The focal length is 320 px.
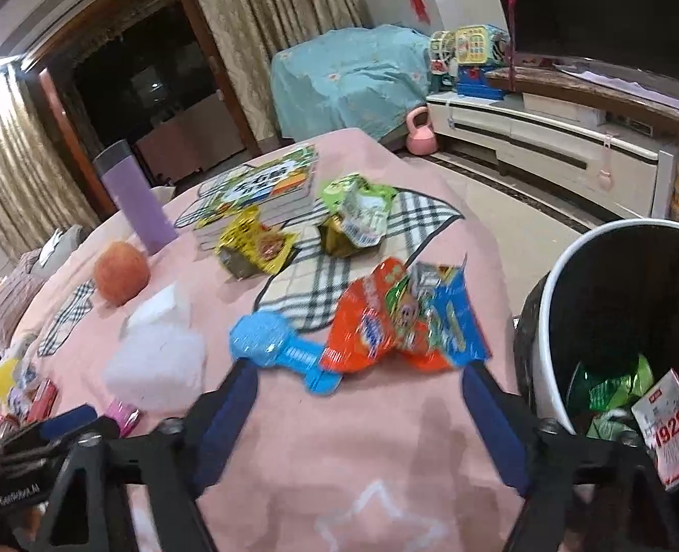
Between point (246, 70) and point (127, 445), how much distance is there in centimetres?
245.0

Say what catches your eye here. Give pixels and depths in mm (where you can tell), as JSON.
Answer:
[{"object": "orange wrapper", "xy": [387, 326], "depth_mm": 166}, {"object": "white bin", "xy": [556, 285], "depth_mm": 136}, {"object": "white packet", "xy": [674, 433]}]

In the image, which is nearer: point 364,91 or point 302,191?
point 302,191

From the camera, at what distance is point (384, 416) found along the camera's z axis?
14.7cm

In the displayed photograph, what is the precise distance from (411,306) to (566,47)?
3.945 feet

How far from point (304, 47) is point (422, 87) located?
0.942m

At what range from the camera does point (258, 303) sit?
0.261m

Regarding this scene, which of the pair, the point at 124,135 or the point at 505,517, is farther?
the point at 124,135

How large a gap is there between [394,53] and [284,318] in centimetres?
163.8

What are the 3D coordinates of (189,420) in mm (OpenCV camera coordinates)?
(-42, 40, 74)

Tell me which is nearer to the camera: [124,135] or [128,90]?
[128,90]

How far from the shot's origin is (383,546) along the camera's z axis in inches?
3.87

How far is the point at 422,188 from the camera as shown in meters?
0.303

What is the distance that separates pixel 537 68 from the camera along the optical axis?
2.706 feet

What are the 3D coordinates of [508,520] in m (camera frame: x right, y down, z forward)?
(0.067, 0.101, 0.086)

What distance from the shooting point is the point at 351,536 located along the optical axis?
0.349ft

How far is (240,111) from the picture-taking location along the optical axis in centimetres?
211.9

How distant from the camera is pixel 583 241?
0.146 metres
